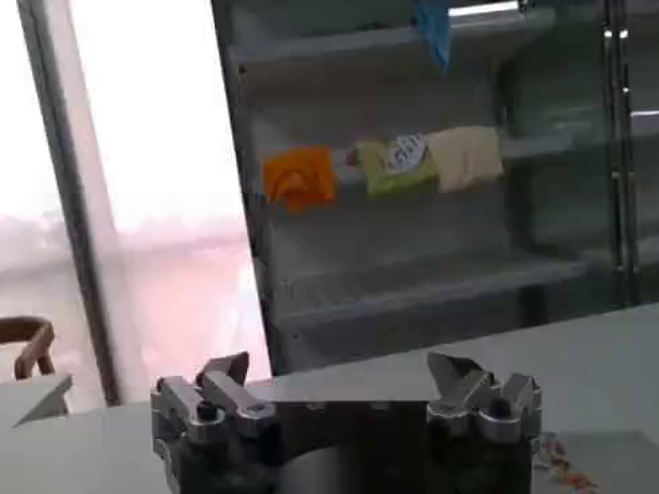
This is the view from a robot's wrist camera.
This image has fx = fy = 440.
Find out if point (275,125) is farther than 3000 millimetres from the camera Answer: No
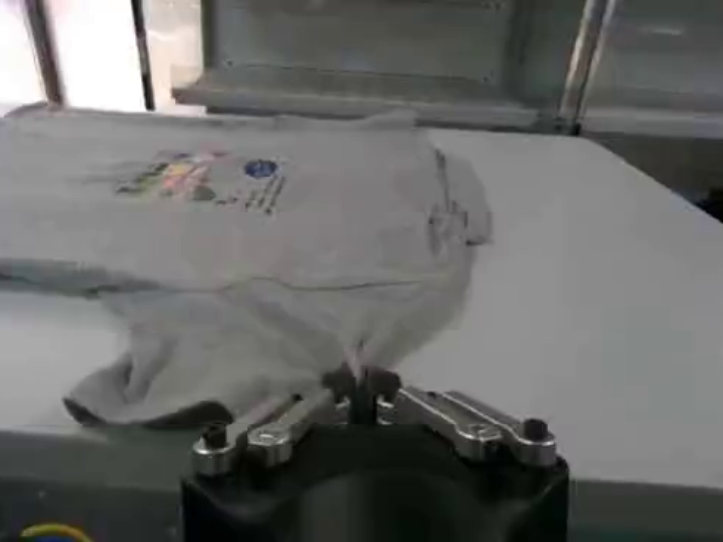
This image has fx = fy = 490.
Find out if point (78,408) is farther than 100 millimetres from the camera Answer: Yes
